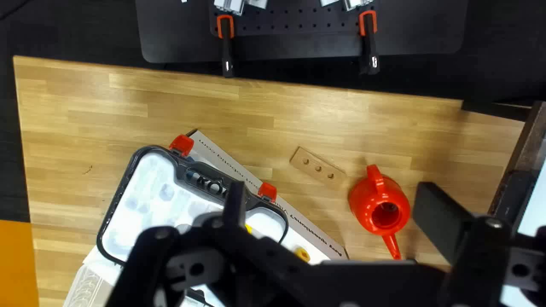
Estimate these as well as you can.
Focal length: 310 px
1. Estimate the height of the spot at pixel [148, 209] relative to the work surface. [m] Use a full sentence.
Measured up from the work surface, the spot at pixel [148, 209] is at 0.152 metres.
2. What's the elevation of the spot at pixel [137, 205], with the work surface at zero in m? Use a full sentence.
Relative to the work surface, the height of the spot at pixel [137, 205] is 0.153 metres.
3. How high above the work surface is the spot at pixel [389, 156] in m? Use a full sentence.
Relative to the work surface, the height of the spot at pixel [389, 156] is 0.000 metres.
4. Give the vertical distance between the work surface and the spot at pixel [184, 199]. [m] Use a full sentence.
Relative to the work surface, the height of the spot at pixel [184, 199] is 0.156 metres.
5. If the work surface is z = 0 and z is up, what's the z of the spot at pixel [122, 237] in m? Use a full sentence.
Measured up from the work surface, the spot at pixel [122, 237] is at 0.152 metres.
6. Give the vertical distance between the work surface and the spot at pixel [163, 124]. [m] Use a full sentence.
Measured up from the work surface, the spot at pixel [163, 124] is at 0.000 metres.
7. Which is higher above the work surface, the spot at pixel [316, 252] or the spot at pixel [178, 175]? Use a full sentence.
Of the spot at pixel [316, 252] and the spot at pixel [178, 175], the spot at pixel [178, 175] is higher.
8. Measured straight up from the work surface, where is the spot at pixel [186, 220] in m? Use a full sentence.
The spot at pixel [186, 220] is 0.160 metres above the work surface.
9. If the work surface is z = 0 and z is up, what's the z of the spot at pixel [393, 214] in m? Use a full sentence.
Measured up from the work surface, the spot at pixel [393, 214] is at 0.072 metres.
